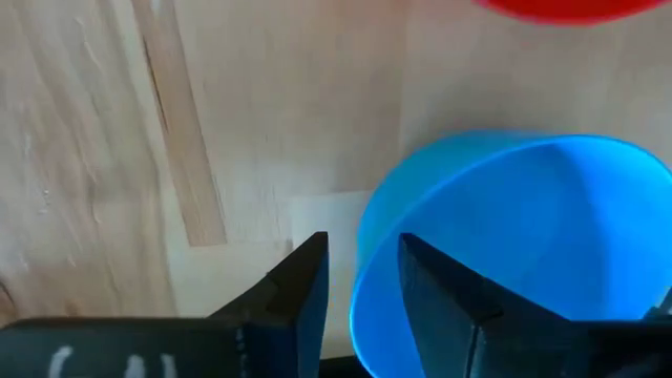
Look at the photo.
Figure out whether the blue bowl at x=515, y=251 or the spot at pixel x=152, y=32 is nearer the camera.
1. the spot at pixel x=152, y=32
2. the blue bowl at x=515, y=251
1.

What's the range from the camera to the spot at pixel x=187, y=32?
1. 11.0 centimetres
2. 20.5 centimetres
1.

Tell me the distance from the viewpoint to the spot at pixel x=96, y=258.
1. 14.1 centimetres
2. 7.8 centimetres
1.

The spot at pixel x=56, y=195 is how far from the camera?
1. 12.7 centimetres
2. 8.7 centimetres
1.

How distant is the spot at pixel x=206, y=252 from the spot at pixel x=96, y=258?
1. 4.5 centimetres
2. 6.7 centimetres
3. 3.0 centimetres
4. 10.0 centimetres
1.

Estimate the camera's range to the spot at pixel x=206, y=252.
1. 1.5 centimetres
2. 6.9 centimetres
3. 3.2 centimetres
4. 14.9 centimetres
4.

